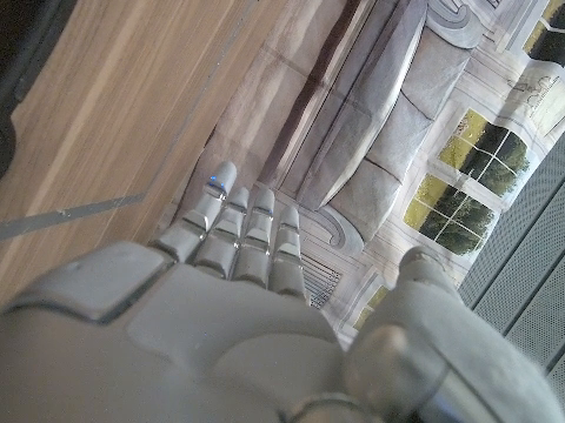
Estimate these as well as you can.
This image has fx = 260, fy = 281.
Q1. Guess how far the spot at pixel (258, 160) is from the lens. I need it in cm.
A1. 74.0

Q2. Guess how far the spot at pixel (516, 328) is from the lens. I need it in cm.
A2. 126.8

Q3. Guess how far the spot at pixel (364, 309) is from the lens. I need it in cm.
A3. 85.1

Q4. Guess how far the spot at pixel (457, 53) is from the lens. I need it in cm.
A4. 76.4

